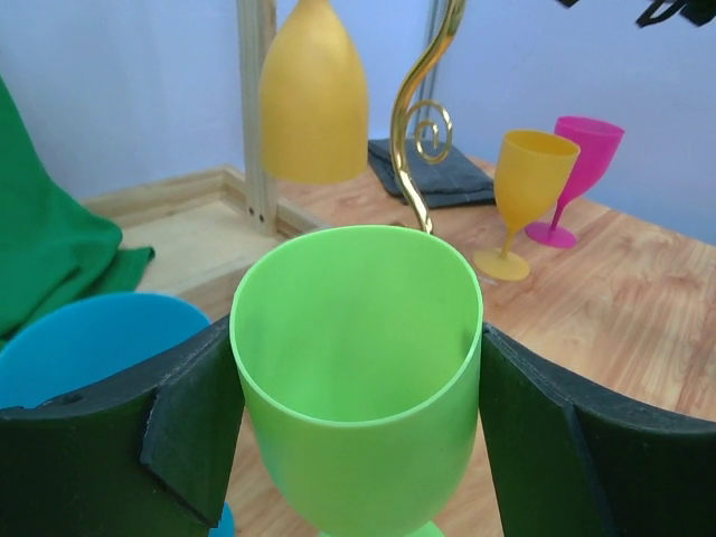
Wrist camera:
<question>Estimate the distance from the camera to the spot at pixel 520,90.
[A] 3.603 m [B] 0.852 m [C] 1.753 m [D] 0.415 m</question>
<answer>[B] 0.852 m</answer>
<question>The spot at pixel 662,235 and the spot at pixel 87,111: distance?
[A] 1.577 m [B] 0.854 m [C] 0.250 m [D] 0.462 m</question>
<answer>[B] 0.854 m</answer>
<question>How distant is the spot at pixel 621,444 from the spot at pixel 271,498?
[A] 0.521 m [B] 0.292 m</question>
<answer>[B] 0.292 m</answer>
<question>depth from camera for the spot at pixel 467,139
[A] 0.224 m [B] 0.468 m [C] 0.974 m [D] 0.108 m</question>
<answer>[C] 0.974 m</answer>
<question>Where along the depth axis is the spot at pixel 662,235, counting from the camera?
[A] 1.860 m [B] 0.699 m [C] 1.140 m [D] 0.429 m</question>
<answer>[B] 0.699 m</answer>
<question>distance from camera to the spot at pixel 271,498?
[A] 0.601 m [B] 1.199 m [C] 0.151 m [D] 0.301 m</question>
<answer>[D] 0.301 m</answer>
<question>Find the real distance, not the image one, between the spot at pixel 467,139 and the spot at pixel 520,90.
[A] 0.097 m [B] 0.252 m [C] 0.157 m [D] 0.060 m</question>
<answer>[C] 0.157 m</answer>
